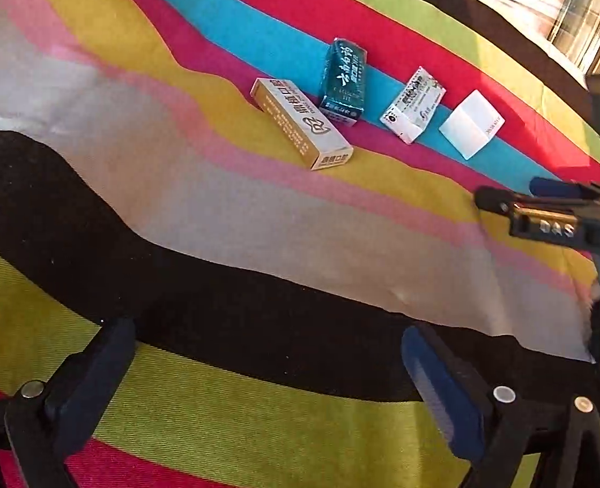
<question>Give me the range from the camera to pixel (465, 116).</question>
<answer>235 millimetres</answer>
<question>How far do you reckon pixel (126, 378) is from pixel (407, 339)?</question>
<answer>100 millimetres</answer>
<question>Pixel (304, 373): less than 80 millimetres from camera? Answer yes or no.</question>
<answer>No</answer>
<question>From the camera, how far is pixel (272, 457)?</question>
<answer>97 millimetres</answer>
<question>How far away does pixel (126, 378) sit from the point where this was shot?</question>
<answer>98 millimetres</answer>
<question>If you stretched a string from pixel (34, 77) straight to pixel (304, 373), how long would it be?</question>
<answer>181 millimetres</answer>
